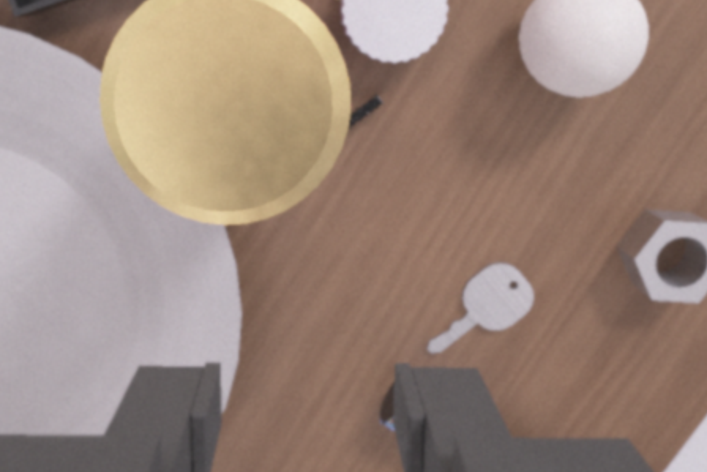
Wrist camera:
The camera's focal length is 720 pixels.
pre-approach end effector alignment for the cap: right by 0.031 m, up by 0.065 m
tip-to-ball offset: right by 0.091 m, up by 0.056 m, forward by 0.134 m
gripper-frame offset to the can: left by 0.017 m, up by 0.043 m, forward by 0.040 m
the plate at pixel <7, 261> side-to-side offset relative to the gripper: left by 0.121 m
lateral and vertical gripper move to the spot at pixel <636, 403>: right by 0.141 m, down by 0.100 m
sideways and up-down end effector shift to the spot at pixel <444, 127>: right by 0.054 m, up by 0.019 m
TCP to the key along tool axis: 0.175 m
the key L-R distance from jaws: right by 0.074 m
